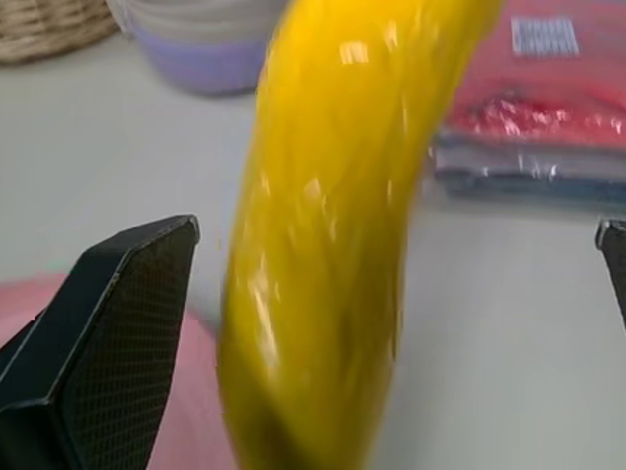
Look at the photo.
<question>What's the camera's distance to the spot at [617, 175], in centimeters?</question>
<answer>That's 33.3 centimeters.</answer>
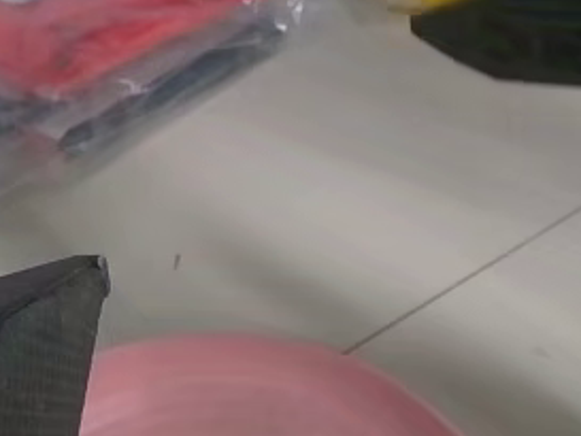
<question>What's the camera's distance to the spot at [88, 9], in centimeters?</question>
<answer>That's 50.6 centimeters.</answer>
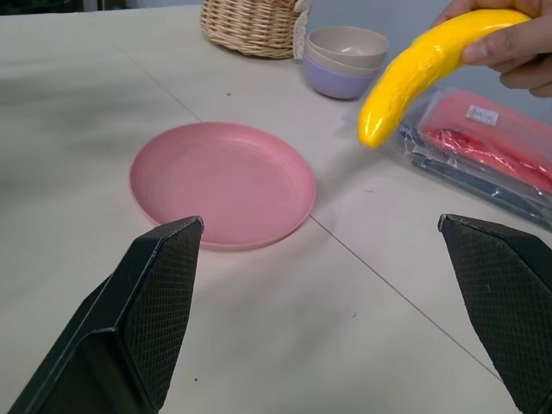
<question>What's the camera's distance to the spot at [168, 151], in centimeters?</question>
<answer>That's 40.1 centimeters.</answer>
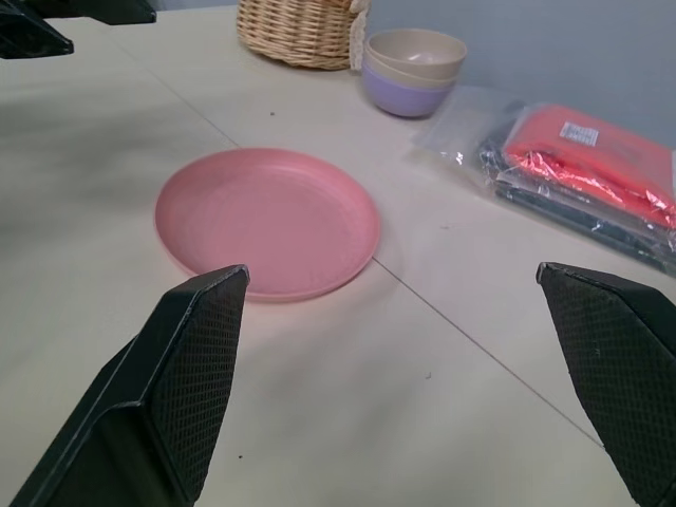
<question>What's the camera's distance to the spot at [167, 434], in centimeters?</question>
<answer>That's 6.1 centimeters.</answer>
